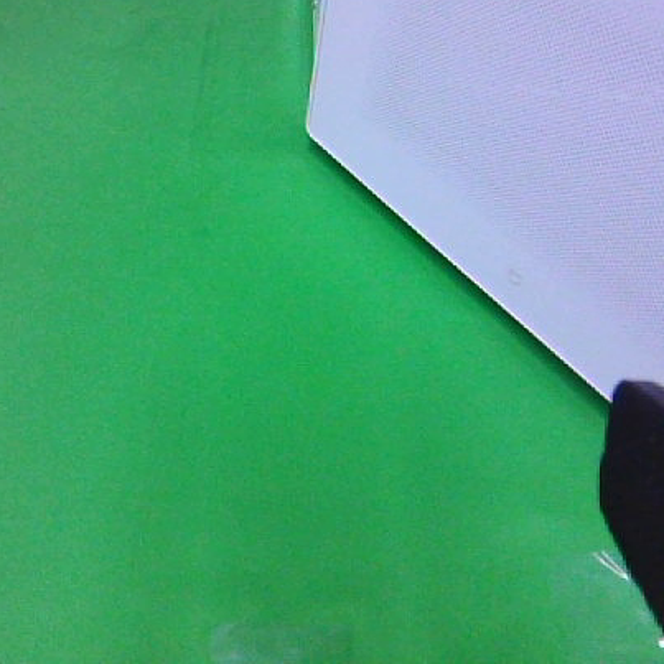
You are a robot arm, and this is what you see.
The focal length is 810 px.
Please estimate how far the green cloth near column 252, row 434 lies ahead of the gripper tips along its pointing axis. (in centimetres) Tell me briefly.
Answer: About 24.2cm along the axis.
Is the green cloth near column 252, row 434 positioned to the left or right of the gripper in this frame? Tell me briefly.
Answer: Left!
